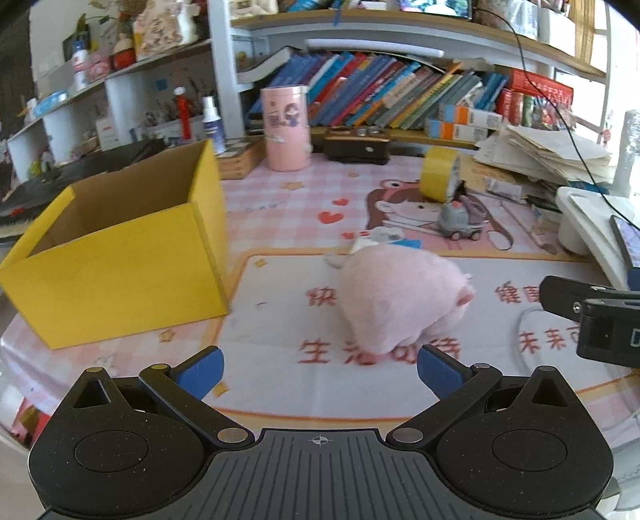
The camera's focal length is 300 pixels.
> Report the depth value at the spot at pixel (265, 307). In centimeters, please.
Approx. 27.9 cm
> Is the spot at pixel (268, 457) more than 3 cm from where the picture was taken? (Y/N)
Y
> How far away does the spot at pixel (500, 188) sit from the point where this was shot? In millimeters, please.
Approx. 460 mm
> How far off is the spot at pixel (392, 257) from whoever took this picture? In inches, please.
Approx. 8.4 in
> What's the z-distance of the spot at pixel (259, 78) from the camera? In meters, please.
Approx. 0.559 m
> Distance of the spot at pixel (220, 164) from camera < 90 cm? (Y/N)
Y
